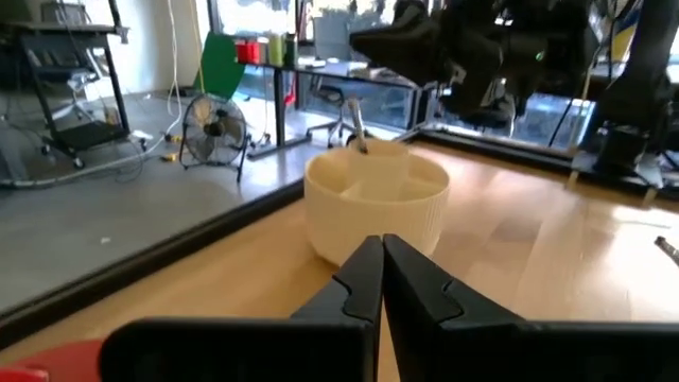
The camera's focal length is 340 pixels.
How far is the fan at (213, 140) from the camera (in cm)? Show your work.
Actual span ≈ 53.3 cm
Edges: (208, 164), (224, 99)
Span in pixels = √((224 - 208)² + (164 - 99)²) = 67 px
Depth = focal length × actual span / span in pixels = 340 × 53.3 / 67 = 270.5 cm
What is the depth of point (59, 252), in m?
1.657
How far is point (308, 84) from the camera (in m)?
3.876
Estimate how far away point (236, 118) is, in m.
2.633
